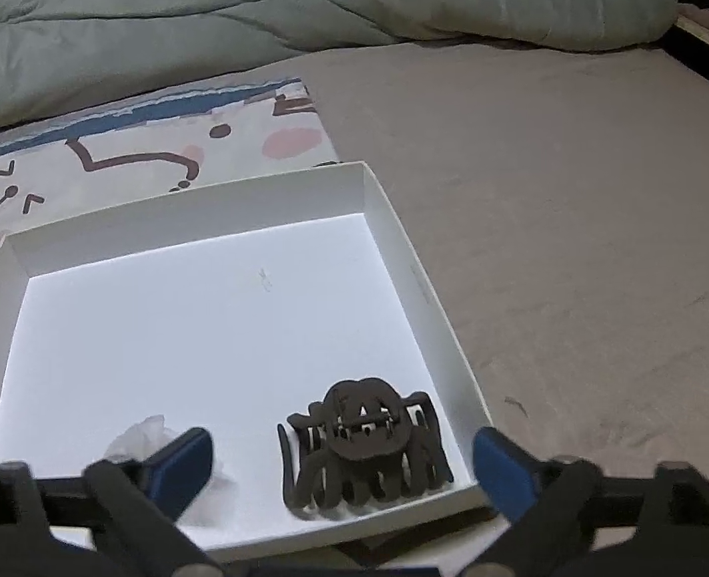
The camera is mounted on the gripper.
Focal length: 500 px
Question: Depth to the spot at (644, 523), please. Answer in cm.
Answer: Around 6.4 centimeters.

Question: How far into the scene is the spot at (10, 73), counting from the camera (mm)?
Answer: About 561 millimeters.

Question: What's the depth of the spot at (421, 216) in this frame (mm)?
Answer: Approximately 450 millimeters.

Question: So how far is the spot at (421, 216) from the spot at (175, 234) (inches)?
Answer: ~8.6 inches

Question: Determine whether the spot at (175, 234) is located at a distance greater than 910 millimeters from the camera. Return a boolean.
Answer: False

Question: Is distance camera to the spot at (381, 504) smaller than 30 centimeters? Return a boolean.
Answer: True

